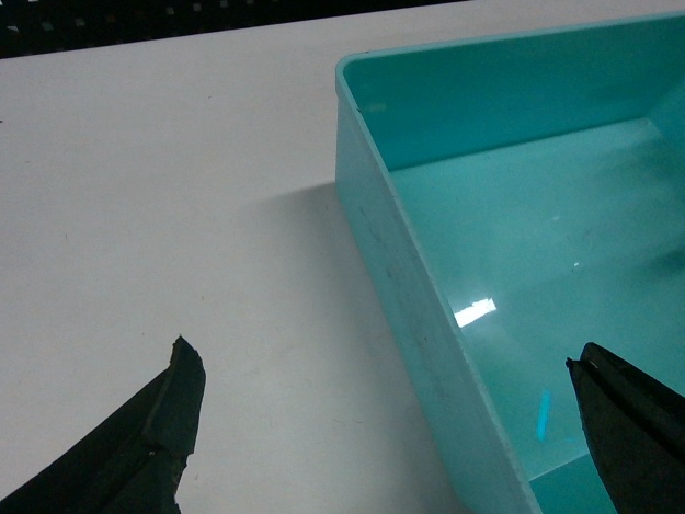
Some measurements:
The range from the camera to the spot at pixel (375, 254) is 254 millimetres.
Measured from the camera, the farther of the spot at pixel (395, 244) and the spot at pixel (218, 103) is the spot at pixel (218, 103).
Checking the spot at pixel (107, 206) against the spot at pixel (323, 476), the one with less depth is the spot at pixel (323, 476).
In this image, the depth of the spot at pixel (539, 326) is roughly 285 millimetres.
The camera is separated from the spot at pixel (254, 283) by 271 millimetres.
